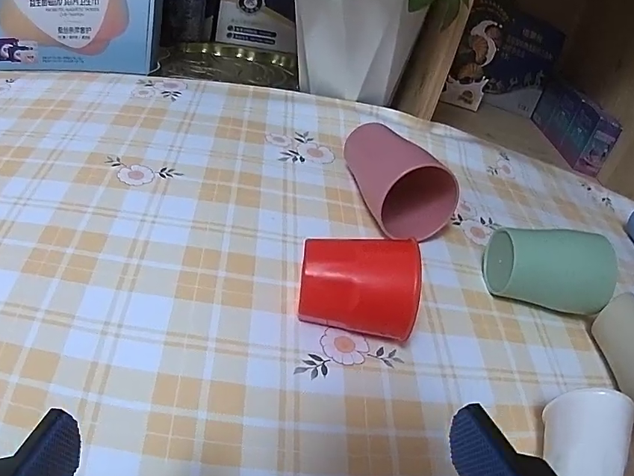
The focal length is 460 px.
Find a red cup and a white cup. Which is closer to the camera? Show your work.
Red cup: pixel (358, 285), depth ≈ 25.2 cm
White cup: pixel (586, 423), depth ≈ 20.6 cm
Compare the depths: 20.6 < 25.2
Closer to the camera: white cup
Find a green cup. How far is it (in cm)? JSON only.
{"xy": [565, 271], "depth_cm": 30.0}
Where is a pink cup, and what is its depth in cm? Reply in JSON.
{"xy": [404, 200], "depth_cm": 38.6}
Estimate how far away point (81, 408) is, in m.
0.22
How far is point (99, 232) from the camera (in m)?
0.31
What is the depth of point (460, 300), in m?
0.33
